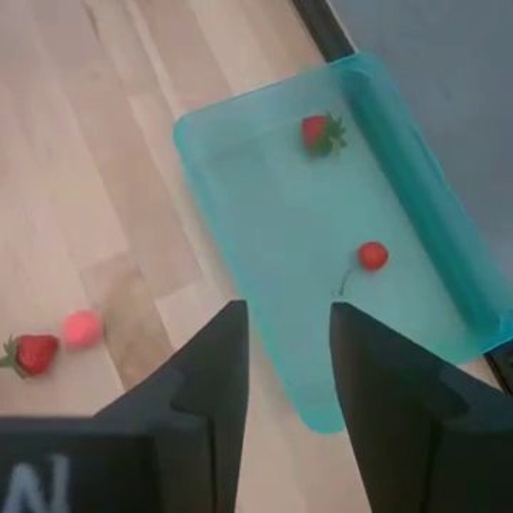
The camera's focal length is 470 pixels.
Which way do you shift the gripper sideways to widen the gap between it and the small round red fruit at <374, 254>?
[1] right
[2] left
2
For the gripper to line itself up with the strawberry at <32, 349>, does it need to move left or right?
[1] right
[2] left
2
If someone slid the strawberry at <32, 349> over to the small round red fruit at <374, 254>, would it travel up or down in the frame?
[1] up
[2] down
1
